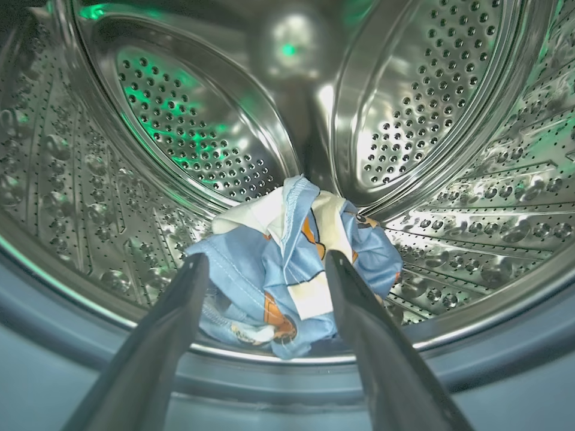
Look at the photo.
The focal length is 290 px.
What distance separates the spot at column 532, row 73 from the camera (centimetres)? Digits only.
29.9

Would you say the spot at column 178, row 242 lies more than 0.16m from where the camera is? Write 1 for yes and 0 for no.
1

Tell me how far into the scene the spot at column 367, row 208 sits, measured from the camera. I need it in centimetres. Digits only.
42.8

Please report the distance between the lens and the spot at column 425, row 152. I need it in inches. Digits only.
15.8

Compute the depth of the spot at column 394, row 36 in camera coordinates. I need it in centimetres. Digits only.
31.4

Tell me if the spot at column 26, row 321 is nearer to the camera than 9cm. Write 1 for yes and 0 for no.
0

